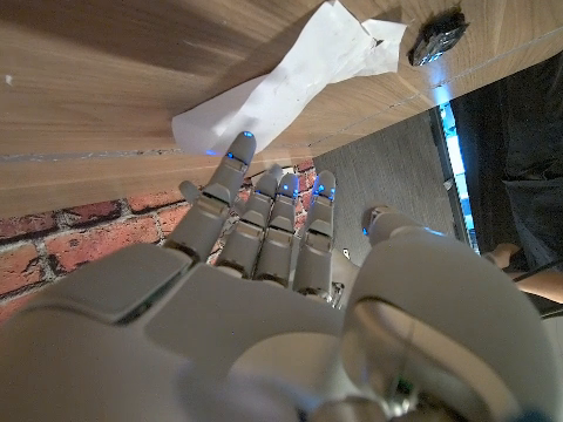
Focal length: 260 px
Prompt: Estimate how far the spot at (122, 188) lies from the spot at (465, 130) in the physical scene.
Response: ~68.0 inches

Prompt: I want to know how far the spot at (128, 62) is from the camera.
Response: ~6.4 inches

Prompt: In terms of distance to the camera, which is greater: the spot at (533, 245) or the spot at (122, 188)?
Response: the spot at (533, 245)

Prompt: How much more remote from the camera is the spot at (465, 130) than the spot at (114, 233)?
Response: ~37.7 inches

